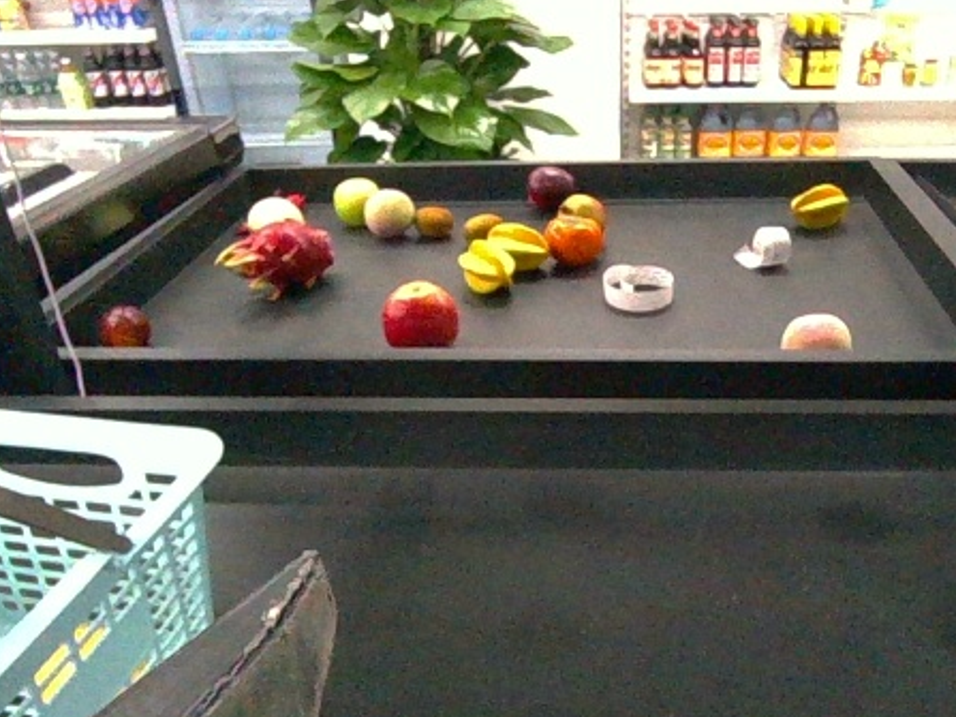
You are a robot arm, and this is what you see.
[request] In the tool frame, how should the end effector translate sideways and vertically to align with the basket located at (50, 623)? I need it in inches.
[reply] The gripper should go 11.3 inches to the left and 10.0 inches down.
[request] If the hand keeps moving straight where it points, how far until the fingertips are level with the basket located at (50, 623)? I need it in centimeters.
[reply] 23.5 centimeters or so.
